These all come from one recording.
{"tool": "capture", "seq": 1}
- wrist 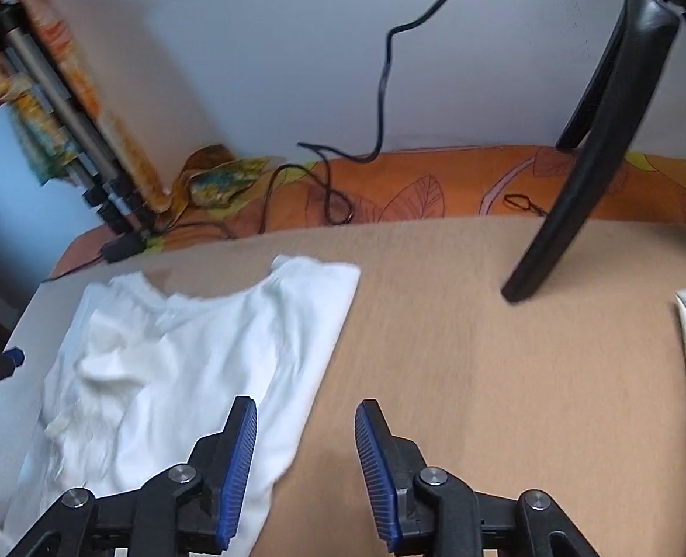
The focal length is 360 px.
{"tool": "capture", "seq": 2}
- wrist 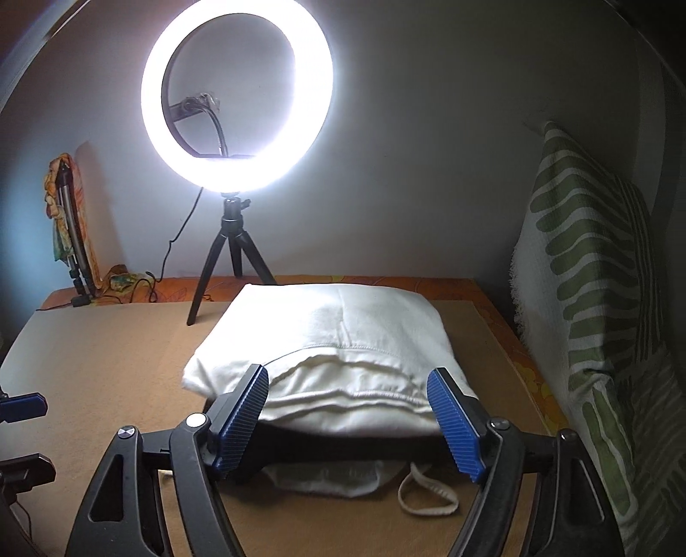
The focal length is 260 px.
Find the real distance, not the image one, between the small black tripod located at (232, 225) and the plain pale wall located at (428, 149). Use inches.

12.3 inches

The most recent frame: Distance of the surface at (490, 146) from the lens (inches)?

13.4 inches

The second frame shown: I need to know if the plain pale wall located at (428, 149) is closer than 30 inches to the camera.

yes

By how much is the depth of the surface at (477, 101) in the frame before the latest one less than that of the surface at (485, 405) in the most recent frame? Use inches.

2.4 inches

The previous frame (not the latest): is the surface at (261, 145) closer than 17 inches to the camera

yes

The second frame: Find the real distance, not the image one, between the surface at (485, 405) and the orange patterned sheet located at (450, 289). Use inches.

9.9 inches

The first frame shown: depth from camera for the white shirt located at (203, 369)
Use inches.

6.9 inches

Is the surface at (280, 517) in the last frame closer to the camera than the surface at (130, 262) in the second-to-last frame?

yes

